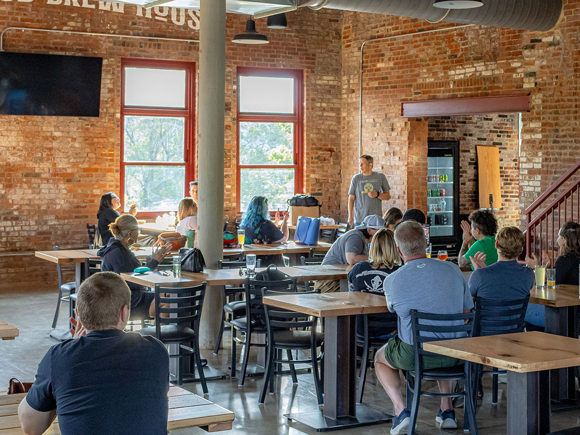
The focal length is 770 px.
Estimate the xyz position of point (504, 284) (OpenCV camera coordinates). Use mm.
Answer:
(1503, 471, 5432)

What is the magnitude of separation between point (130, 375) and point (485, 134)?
12.2m

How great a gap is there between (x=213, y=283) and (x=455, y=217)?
7922 millimetres

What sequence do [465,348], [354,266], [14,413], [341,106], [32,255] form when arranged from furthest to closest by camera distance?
[341,106] → [32,255] → [354,266] → [465,348] → [14,413]

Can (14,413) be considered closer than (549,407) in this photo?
Yes

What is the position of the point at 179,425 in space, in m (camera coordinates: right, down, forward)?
(-0.42, 0.78, 2.90)

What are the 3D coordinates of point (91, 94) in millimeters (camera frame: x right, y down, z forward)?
(-2915, -1809, 11378)

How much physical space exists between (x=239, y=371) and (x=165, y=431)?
12.9ft

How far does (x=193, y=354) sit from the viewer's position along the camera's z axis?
6.39 m

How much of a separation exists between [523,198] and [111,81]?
6.16m

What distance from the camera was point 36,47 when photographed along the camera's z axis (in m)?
11.0

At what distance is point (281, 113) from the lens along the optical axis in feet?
42.5

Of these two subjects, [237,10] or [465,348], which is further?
[237,10]

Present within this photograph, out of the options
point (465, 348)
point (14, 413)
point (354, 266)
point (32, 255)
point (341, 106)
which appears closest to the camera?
point (14, 413)

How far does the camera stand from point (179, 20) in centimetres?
1199

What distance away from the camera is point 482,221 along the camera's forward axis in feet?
22.5

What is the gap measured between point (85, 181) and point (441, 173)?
5.99 m

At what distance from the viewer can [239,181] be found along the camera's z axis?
12.7 metres

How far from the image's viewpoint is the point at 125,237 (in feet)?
21.9

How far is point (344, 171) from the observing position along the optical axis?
13241 millimetres

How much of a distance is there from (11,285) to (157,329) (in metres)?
6.04

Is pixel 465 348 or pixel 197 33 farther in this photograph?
pixel 197 33

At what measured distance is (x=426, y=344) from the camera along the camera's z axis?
3970mm
